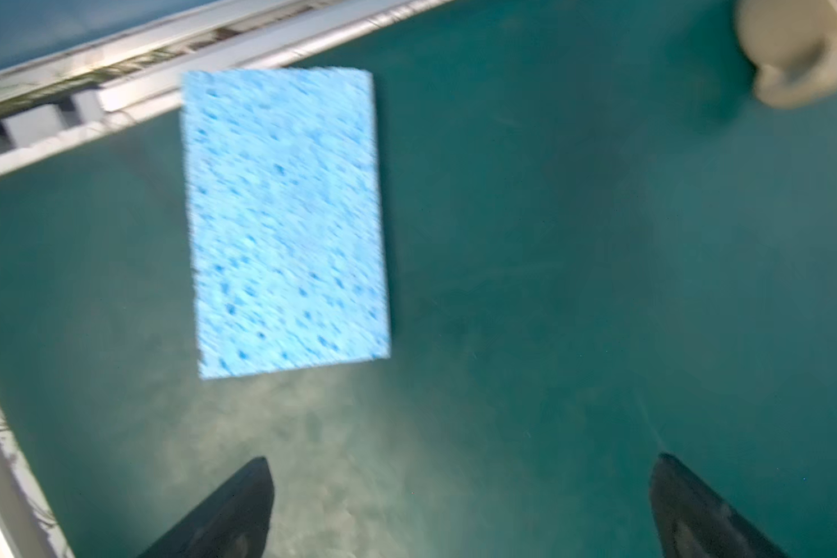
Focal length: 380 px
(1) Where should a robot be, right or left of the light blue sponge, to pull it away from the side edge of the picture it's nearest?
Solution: Right
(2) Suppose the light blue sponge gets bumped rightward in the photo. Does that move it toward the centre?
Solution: Yes
